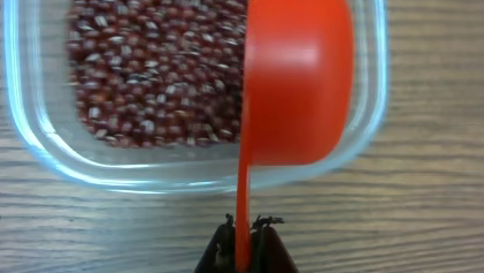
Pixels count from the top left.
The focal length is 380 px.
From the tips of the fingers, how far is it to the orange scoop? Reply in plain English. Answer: The gap between the jaw tips and the orange scoop is about 4.7cm.
